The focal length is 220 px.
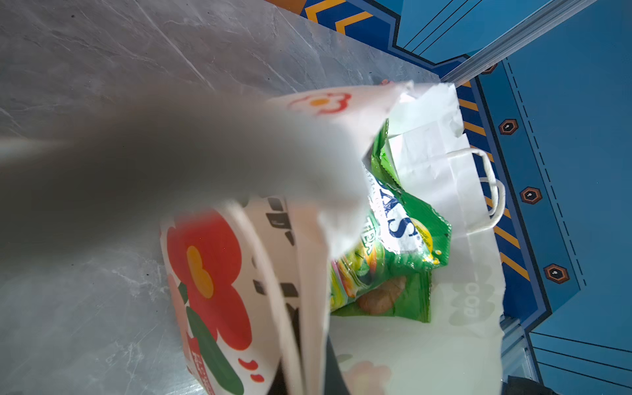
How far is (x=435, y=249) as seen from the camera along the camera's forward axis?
0.609 feet

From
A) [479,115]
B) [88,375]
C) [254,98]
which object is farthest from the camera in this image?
[479,115]

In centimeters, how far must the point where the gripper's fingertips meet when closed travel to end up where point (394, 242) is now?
10.7

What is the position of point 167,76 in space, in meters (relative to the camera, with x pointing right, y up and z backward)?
(-0.203, 0.158, -0.318)

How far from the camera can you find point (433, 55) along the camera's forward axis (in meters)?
0.683

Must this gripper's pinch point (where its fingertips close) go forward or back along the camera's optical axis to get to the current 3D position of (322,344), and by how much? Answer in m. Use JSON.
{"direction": "back", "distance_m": 0.024}

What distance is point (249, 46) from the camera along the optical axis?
39.8cm

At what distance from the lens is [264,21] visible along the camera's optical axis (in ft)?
1.402

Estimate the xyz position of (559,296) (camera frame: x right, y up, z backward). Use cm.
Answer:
(65.5, -25.0, -57.8)

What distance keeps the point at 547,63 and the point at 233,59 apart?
0.803 m

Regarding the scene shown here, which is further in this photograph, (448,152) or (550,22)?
(550,22)

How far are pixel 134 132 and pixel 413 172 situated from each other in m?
0.335

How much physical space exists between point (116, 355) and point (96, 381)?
0.022 meters

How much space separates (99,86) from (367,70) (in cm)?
52.1

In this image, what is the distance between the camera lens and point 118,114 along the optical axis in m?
0.279

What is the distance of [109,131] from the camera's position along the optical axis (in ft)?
0.887

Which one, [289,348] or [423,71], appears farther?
[423,71]

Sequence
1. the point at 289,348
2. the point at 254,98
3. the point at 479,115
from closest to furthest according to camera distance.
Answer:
the point at 289,348, the point at 254,98, the point at 479,115

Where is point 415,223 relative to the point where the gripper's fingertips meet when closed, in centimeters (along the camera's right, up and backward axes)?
(9.3, 2.7, -9.5)

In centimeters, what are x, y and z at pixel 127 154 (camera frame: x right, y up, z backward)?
(-22.4, 4.6, -27.3)

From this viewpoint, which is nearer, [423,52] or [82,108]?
[82,108]

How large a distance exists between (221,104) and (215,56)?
0.085 metres

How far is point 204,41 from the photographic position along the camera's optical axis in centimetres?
35.8

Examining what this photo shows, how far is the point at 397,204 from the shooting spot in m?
0.189

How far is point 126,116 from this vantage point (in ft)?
0.927

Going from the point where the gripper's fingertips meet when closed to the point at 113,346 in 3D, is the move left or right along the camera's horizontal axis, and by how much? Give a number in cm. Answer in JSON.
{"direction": "left", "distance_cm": 20.4}

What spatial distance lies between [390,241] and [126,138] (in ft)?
1.070
